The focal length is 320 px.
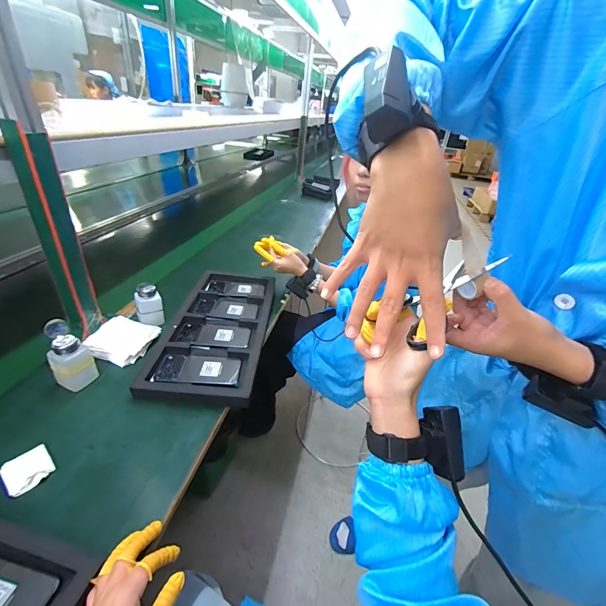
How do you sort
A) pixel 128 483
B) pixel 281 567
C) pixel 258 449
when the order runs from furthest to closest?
pixel 258 449 > pixel 281 567 > pixel 128 483

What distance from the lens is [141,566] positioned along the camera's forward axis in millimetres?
363

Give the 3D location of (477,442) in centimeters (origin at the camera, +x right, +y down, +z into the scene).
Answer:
(28.9, 23.1, 52.5)

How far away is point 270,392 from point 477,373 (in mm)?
847

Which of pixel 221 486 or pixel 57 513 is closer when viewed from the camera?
pixel 57 513

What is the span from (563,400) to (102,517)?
0.608m

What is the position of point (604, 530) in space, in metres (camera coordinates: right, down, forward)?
(0.417, 0.314, 0.439)

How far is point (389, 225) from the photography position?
0.294m

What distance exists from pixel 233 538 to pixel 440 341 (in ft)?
3.513

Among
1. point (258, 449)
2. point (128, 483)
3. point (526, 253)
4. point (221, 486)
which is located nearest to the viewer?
point (526, 253)

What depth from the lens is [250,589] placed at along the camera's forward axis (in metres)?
0.894

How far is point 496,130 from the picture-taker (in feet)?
1.365

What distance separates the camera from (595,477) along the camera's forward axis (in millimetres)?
410

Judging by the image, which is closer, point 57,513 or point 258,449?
point 57,513

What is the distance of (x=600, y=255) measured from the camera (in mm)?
353

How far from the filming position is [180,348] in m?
0.694

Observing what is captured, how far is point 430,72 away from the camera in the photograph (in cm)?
28.7

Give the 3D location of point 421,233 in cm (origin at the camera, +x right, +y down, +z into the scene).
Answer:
(10.6, -6.1, 28.2)

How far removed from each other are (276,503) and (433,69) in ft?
4.144

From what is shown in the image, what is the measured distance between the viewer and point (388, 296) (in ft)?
1.000

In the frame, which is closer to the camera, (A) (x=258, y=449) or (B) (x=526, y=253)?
(B) (x=526, y=253)

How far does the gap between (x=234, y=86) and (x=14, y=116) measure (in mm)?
2191

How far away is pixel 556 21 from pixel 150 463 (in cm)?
74.0
